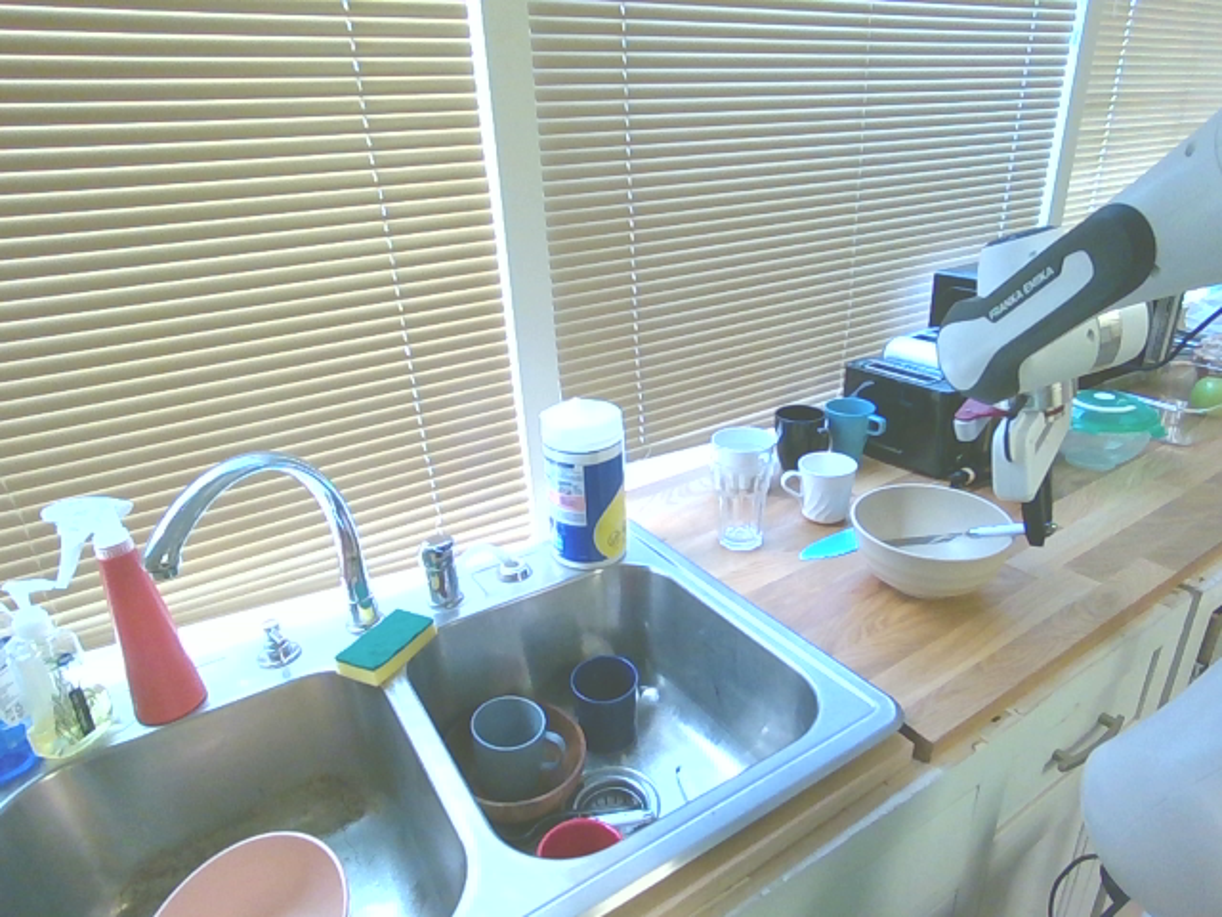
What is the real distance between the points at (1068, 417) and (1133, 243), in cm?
43.0
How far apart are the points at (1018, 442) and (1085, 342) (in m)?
0.13
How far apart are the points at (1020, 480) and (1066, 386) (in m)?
0.11
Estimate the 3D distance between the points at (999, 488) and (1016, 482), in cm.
1.8
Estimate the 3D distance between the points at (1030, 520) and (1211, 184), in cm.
47.4
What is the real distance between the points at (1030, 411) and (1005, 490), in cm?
8.6
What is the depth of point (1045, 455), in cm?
80.0
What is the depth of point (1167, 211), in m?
0.48
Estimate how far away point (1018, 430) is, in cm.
75.3
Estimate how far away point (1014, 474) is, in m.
0.76
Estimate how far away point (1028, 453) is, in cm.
74.9
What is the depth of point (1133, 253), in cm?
49.6
